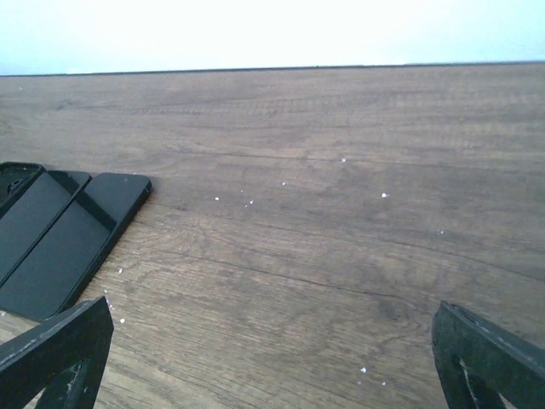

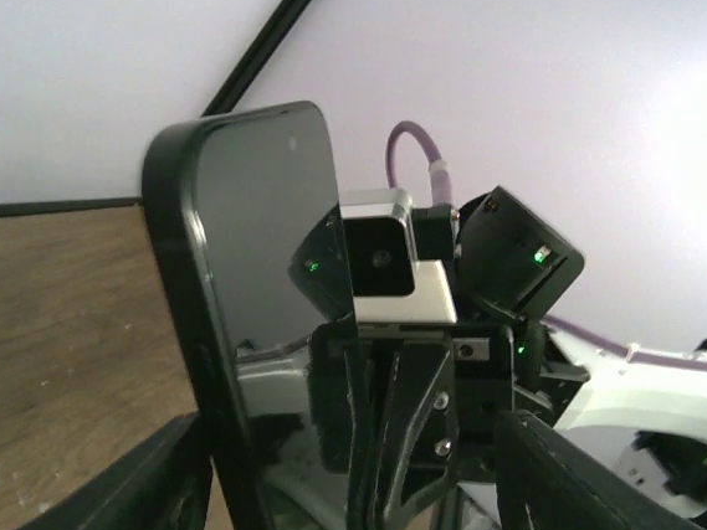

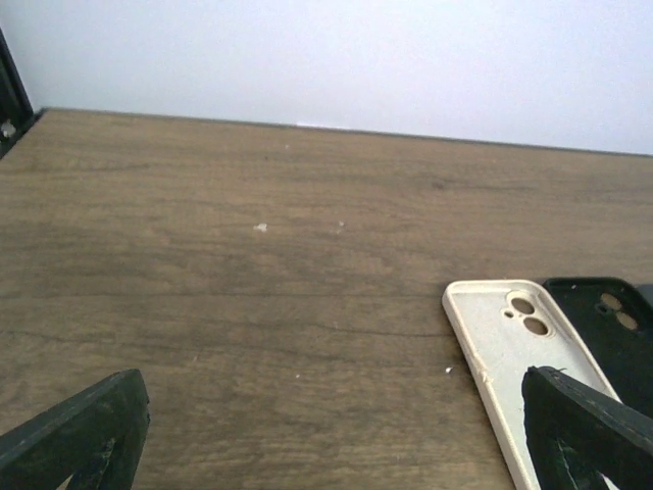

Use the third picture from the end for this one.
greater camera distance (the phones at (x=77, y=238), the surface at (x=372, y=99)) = The surface at (x=372, y=99)
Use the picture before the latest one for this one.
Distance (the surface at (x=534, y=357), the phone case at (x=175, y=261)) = 27.1 cm
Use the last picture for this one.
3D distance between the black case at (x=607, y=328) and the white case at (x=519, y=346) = 7.4 cm
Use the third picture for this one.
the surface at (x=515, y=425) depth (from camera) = 21.2 cm
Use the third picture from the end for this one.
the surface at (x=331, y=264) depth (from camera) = 23.1 cm
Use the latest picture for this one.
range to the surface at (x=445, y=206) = 36.0 cm
